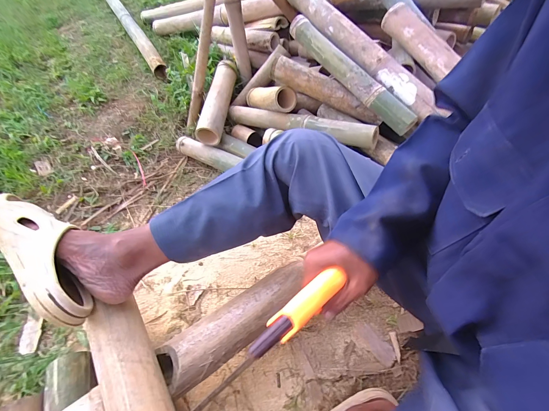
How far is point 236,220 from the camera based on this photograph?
452 millimetres

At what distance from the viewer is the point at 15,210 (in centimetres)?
42.0

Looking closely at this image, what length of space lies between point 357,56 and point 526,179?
0.708 metres

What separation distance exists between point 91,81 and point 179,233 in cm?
122.4

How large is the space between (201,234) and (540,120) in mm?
421

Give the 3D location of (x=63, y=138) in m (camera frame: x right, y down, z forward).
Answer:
(-0.836, -0.268, 1.049)

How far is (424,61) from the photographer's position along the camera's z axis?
722 mm

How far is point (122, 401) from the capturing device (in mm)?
357

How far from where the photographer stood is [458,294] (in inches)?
9.75

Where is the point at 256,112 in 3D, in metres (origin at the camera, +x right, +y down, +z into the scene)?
(-0.063, -0.333, 0.944)

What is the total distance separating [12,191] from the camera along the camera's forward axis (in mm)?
876

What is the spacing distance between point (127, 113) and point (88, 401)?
1016 millimetres

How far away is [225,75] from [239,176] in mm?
721

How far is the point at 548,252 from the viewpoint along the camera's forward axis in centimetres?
15.7

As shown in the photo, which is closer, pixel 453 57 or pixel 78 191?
pixel 453 57

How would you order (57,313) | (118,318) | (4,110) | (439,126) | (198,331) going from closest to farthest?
(439,126) → (57,313) → (118,318) → (198,331) → (4,110)

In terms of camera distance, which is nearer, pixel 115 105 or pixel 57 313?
pixel 57 313

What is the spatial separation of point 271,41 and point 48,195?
3.100 ft

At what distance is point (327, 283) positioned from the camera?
0.300 meters

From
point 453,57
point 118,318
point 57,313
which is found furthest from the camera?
point 453,57

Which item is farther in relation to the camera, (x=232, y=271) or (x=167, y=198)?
(x=167, y=198)

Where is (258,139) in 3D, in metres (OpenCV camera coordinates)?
(-0.060, -0.241, 0.967)

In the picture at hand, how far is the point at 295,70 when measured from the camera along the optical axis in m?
0.769
